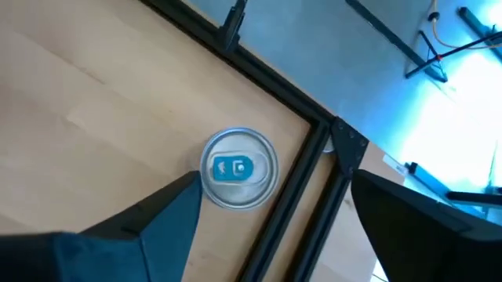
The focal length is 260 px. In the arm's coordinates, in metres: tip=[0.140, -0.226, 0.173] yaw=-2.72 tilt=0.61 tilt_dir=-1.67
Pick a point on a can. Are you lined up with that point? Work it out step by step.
Can: at (239, 164)
Going straight down, the gripper lands at: (238, 182)
Error right in the picture ≈ 0.000 m
Error up in the picture ≈ 0.012 m
Picture right, in the arm's axes = (cos(yaw), sin(yaw)) = (cos(-2.72), sin(-2.72)) = (-0.912, -0.409)
Picture up, in the arm's axes = (-sin(yaw), cos(yaw)) = (0.409, -0.912)
Move = error right * picture right + error up * picture up = 0.000 * (-0.912, -0.409) + 0.012 * (0.409, -0.912) = (0.005, -0.011) m
Goal = tip + move = (0.140, -0.226) + (0.005, -0.011) = (0.145, -0.237) m
Length of the move = sqrt(0.005^2 + (-0.011)^2) = 0.012 m
Lined up (within 0.02 m)? 0.012 < 0.02, so yes
